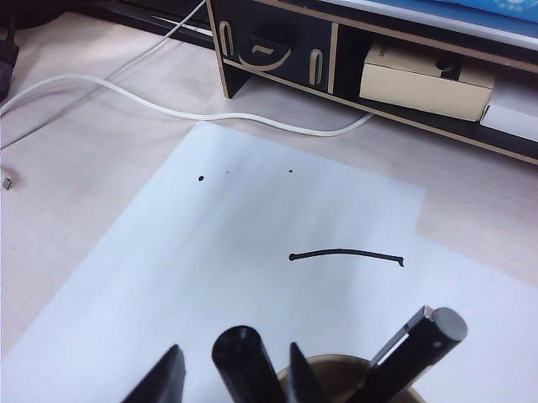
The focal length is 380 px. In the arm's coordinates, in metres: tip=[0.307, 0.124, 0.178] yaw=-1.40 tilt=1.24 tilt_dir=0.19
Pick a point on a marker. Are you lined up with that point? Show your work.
Marker: pixel (245, 365)
Spot straight below the gripper: (245, 368)
Gap right in the image ≈ 0.000 m
Gap up in the image ≈ 0.001 m
Image right, in the arm's axes = (cos(yaw), sin(yaw)) = (cos(-1.40), sin(-1.40)) = (0.170, -0.985)
Image up, in the arm's axes = (-sin(yaw), cos(yaw)) = (0.985, 0.170)
Move = gap right × image right + gap up × image up = 0.000 × (0.170, -0.985) + 0.001 × (0.985, 0.170) = (0.001, 0.000) m
Goal = tip + move = (0.307, 0.124) + (0.001, 0.000) = (0.308, 0.124) m
Length of the move = √(0.001² + 0.000²) = 0.001 m
Lined up (within 0.02 m)? 0.001 < 0.02, so yes
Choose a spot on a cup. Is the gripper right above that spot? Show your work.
Cup: pixel (336, 369)
Spot straight below the gripper: (245, 368)
Gap right in the image ≈ 0.029 m
Gap up in the image ≈ 0.012 m
Image right, in the arm's axes = (cos(yaw), sin(yaw)) = (cos(-1.40), sin(-1.40)) = (0.170, -0.985)
Image up, in the arm's axes = (-sin(yaw), cos(yaw)) = (0.985, 0.170)
Move = gap right × image right + gap up × image up = 0.029 × (0.170, -0.985) + 0.012 × (0.985, 0.170) = (0.017, -0.027) m
Goal = tip + move = (0.307, 0.124) + (0.017, -0.027) = (0.324, 0.097) m
Length of the move = √(0.017² + (-0.027)²) = 0.032 m
Lined up (within 0.02 m)? 0.032 ≥ 0.02, so no
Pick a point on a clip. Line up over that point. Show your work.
Clip: pixel (412, 325)
Spot straight below the gripper: (245, 368)
Gap right in the image ≈ 0.050 m
Gap up in the image ≈ 0.015 m
Image right, in the arm's axes = (cos(yaw), sin(yaw)) = (cos(-1.40), sin(-1.40)) = (0.170, -0.985)
Image up, in the arm's axes = (-sin(yaw), cos(yaw)) = (0.985, 0.170)
Move = gap right × image right + gap up × image up = 0.050 × (0.170, -0.985) + 0.015 × (0.985, 0.170) = (0.023, -0.047) m
Goal = tip + move = (0.307, 0.124) + (0.023, -0.047) = (0.330, 0.077) m
Length of the move = √(0.023² + (-0.047)²) = 0.052 m
Lined up already (within 0.02 m)? 0.052 ≥ 0.02, so no
